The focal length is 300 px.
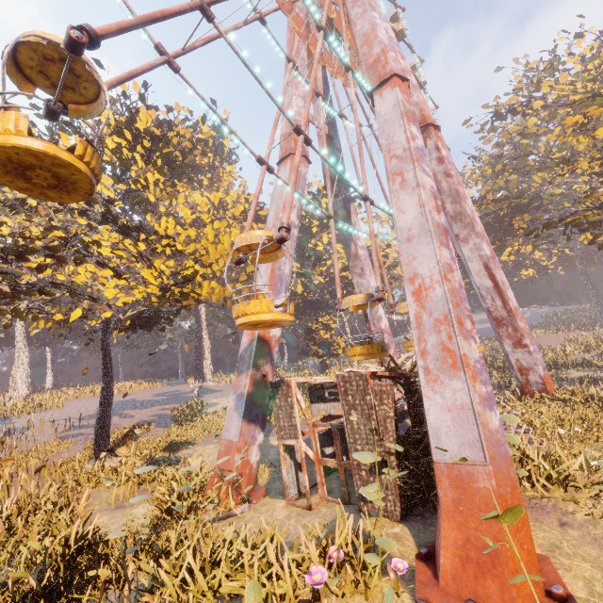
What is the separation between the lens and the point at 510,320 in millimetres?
16266

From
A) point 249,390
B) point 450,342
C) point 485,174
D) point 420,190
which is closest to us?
point 450,342

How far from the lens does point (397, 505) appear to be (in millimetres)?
7848

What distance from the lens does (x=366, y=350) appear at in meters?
11.6

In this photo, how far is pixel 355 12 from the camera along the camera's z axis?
48.6 ft

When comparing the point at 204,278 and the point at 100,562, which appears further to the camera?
the point at 204,278

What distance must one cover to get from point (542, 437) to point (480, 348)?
7128mm

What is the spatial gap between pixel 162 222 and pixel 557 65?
35832 millimetres

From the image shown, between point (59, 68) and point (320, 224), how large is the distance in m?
43.3

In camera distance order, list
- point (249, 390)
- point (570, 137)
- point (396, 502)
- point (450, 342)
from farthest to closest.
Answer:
point (570, 137)
point (249, 390)
point (396, 502)
point (450, 342)

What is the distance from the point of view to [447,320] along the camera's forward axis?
24.4ft

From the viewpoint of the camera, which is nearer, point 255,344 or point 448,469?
point 448,469

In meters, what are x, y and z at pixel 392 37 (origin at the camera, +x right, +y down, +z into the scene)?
(5.04, -14.66, 16.72)

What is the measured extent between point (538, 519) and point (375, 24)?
1914 cm

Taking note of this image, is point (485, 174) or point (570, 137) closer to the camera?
point (570, 137)

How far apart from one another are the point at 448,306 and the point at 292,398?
18.6ft

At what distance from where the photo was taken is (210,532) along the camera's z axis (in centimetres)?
839

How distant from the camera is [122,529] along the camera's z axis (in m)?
9.66

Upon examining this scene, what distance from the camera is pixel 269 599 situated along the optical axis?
5.65 meters

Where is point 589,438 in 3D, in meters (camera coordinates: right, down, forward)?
(10.56, 5.03, 11.06)

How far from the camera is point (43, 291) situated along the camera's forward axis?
13.2 meters

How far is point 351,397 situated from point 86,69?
381 inches

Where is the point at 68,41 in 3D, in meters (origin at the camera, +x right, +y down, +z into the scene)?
(-4.16, -4.63, 5.38)
